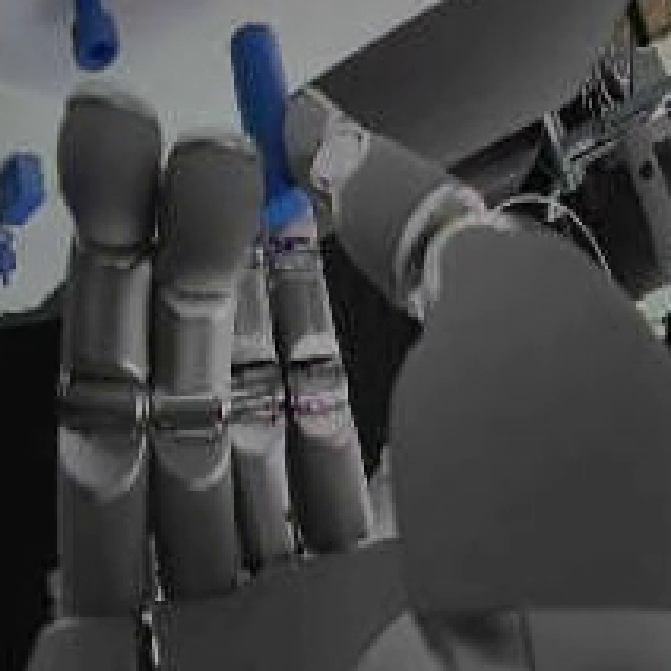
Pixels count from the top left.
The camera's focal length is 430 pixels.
Query: What's the depth of pixel (121, 1) in this frame? No need to be exact. Tell me briefly.
Result: Looks like 11 cm.
Query: depth from camera for pixel (188, 20)
No need to be exact. Tell me briefly.
Result: Close to 13 cm.
Query: Find out if pixel (425, 144) is farther than 90 cm from the camera
Result: No
Query: What's the range from the camera to pixel (416, 52)? No need to be exact. Answer in a sentence.
Result: I'd say 24 cm.
Query: In terms of distance from the camera, by what margin does pixel (650, 1) exceed pixel (470, 39)? No need to be exact. Tell me briefly.
Result: Just about 48 cm.
